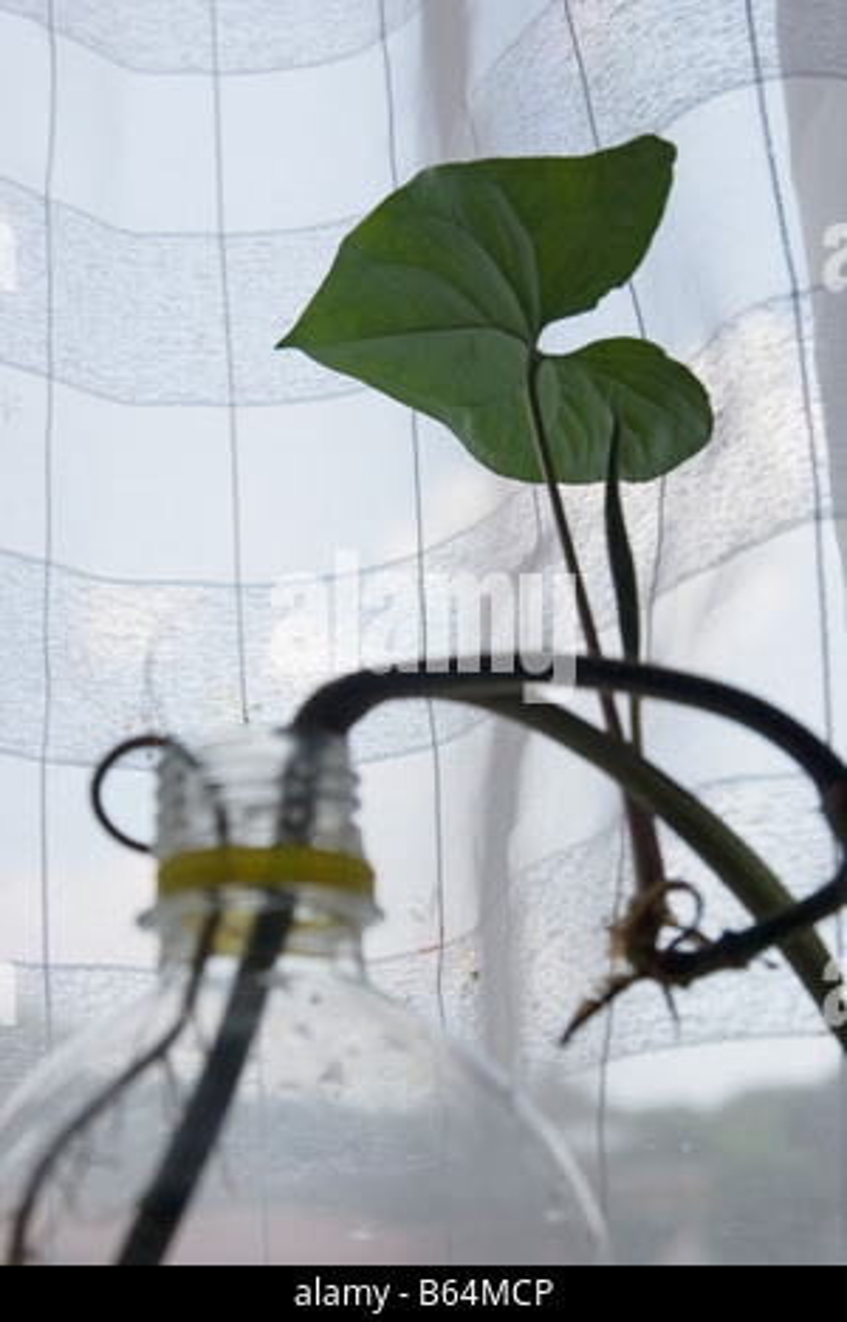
Q: What is the length of the yellow tape on bottle near (263,871) at its widest or tallest, whichever is longer?
[A] 1.1 inches
[B] 2.1 inches
A: [A]
Q: If I'm looking through this camera, how far away is the yellow tape on bottle near (263,871)?
[A] 27.5 inches
[B] 12.7 inches
[C] 5.9 inches
A: [B]
